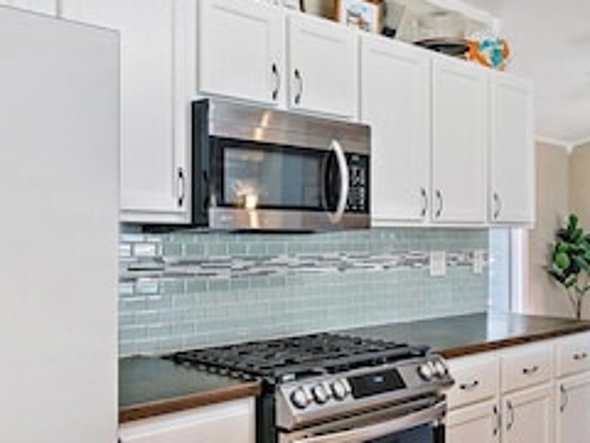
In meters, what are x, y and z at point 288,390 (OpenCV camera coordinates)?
(-0.02, 0.46, 2.12)

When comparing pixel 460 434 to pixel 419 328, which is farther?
pixel 419 328

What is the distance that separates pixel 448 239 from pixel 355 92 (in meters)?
1.24

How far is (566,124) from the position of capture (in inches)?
270

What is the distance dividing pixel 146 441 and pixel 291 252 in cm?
135

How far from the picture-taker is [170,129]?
241cm

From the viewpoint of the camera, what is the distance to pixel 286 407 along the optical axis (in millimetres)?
2108

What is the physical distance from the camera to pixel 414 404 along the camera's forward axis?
8.09 ft

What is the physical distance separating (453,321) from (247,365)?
5.65 ft

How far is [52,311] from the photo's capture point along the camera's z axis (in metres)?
1.62

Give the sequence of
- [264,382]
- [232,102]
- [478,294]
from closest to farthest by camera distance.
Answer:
1. [264,382]
2. [232,102]
3. [478,294]

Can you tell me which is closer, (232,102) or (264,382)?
(264,382)

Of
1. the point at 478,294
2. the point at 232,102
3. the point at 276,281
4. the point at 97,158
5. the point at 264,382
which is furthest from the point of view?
the point at 478,294

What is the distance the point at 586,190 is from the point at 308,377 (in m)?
6.02

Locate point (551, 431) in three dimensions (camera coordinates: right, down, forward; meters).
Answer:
(1.12, 0.92, 3.40)

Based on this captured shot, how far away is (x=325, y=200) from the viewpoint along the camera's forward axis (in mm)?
2792

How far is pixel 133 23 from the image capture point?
2.31 metres

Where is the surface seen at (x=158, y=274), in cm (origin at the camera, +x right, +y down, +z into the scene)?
(-47, 18, 268)

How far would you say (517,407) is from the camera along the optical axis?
316cm

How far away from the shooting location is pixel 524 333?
3.25 metres

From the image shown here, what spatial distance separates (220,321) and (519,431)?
1337 mm

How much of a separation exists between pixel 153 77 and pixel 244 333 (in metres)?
1.07

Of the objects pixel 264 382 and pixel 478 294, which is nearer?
pixel 264 382
